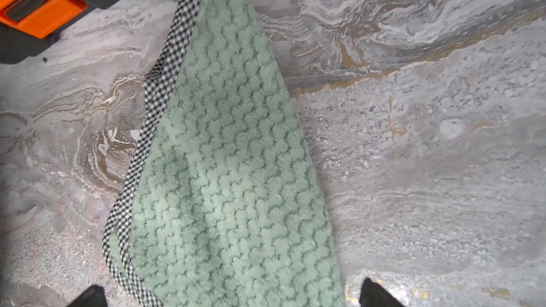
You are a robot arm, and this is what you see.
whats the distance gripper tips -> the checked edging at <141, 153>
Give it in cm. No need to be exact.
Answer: The fingertips are 10 cm from the checked edging at <141, 153>.
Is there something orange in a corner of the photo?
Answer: Yes, there is an orange and black object in the top left corner.
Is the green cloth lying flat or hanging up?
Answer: Lying mostly flat
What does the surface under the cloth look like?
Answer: Grey marbled swirls with brownish veins
